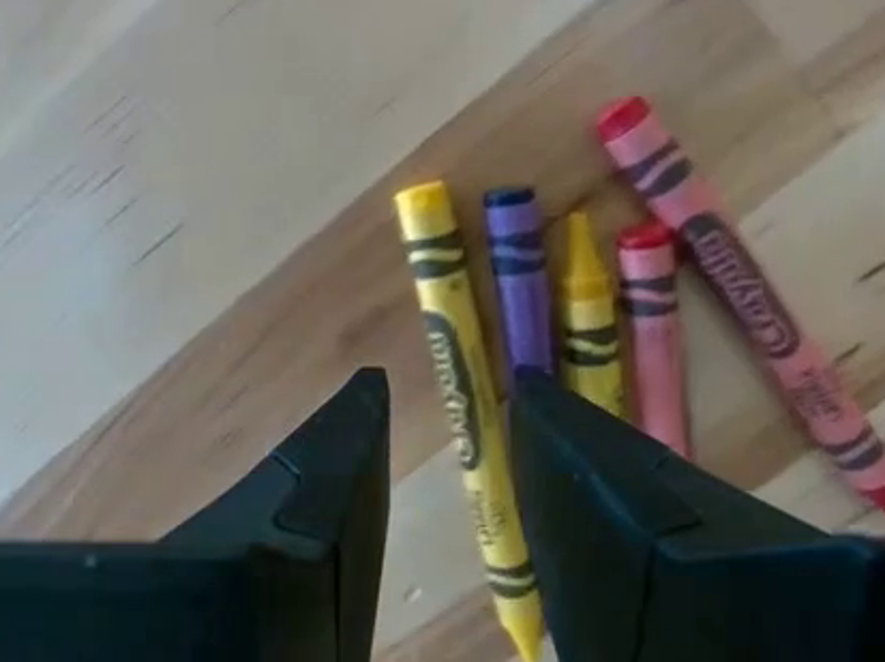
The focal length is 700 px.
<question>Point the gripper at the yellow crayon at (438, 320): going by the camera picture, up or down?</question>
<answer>up</answer>
